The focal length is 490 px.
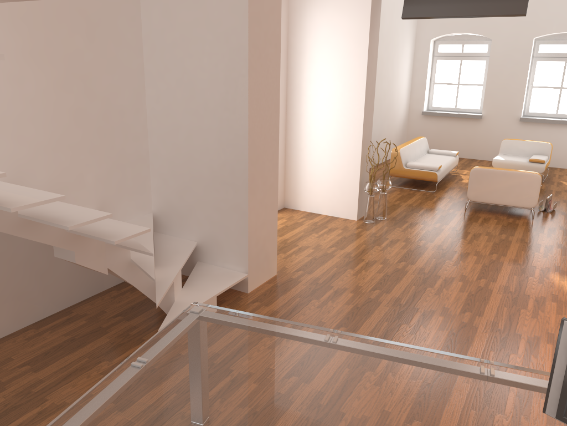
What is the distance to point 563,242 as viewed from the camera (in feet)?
19.4

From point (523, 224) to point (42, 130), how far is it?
5.83 meters

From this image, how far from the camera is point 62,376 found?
3191 millimetres

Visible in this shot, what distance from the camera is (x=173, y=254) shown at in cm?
427

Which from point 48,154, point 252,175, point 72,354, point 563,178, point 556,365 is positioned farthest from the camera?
point 563,178

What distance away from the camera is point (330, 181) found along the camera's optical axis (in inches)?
261

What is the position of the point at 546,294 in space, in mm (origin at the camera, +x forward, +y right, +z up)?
(4527, 2427, -748)

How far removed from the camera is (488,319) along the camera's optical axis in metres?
4.05

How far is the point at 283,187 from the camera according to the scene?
6.99 m

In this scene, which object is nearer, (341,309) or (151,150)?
(341,309)

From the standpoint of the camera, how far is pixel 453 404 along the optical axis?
1862 mm

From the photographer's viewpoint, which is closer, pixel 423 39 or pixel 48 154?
pixel 48 154

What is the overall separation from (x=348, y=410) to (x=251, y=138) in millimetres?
2661

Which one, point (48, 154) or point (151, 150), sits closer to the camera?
point (48, 154)

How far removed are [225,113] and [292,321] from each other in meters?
2.19

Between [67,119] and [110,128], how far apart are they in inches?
16.8

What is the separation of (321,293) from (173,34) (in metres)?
2.59

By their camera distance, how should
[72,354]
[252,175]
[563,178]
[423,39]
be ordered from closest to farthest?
[72,354], [252,175], [563,178], [423,39]

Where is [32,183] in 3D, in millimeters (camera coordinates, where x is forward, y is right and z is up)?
(3642, -1858, 216)

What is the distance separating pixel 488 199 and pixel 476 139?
15.6ft

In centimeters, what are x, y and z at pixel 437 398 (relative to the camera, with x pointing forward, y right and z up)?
(189, 59, -71)

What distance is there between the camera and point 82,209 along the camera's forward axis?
2.96 m

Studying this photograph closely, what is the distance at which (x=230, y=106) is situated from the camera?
4.03 meters
